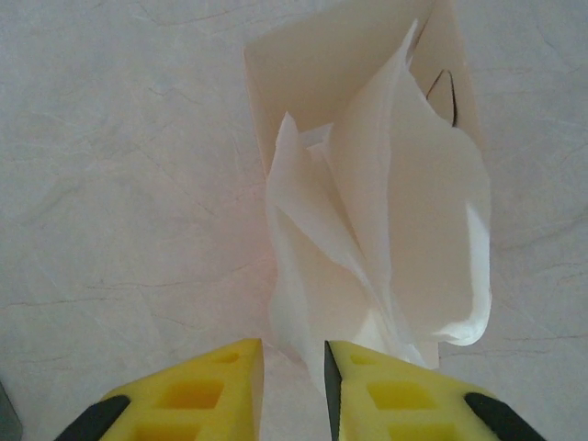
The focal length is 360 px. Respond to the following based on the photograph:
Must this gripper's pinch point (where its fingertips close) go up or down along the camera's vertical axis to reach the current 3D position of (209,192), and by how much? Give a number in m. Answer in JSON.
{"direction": "up", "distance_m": 0.051}

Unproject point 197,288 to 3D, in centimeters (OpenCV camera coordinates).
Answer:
(-4.9, 3.6, 19.3)

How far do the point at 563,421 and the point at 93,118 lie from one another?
29.4 centimetres

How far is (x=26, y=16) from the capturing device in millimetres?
205

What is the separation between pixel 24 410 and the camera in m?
0.197

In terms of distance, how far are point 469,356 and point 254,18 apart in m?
0.213

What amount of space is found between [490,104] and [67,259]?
243 mm

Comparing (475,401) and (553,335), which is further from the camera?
(553,335)

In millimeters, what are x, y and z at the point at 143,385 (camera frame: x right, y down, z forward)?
(-27, 31, 67)

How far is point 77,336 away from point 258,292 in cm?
10.3

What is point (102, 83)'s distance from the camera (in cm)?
20.1

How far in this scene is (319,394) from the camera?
0.615 ft

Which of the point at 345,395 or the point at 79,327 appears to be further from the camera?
the point at 79,327

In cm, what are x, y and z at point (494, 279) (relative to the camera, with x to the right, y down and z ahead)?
(10.5, 3.0, 18.4)

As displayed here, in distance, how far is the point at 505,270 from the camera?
0.184 m

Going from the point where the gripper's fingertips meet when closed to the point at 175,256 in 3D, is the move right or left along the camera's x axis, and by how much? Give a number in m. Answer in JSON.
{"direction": "left", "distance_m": 0.063}

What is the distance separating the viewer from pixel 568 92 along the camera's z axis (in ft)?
0.608

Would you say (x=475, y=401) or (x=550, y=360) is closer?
(x=475, y=401)

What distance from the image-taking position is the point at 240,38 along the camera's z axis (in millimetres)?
197

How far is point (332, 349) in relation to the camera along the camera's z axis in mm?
83

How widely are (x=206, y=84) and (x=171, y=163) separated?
47mm

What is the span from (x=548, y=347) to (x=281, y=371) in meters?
0.137

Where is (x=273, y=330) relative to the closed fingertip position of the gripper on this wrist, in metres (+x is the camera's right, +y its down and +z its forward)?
(-0.010, 0.022, 0.097)

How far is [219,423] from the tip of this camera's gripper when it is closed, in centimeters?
3.9

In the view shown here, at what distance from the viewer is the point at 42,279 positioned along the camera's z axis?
0.199 meters
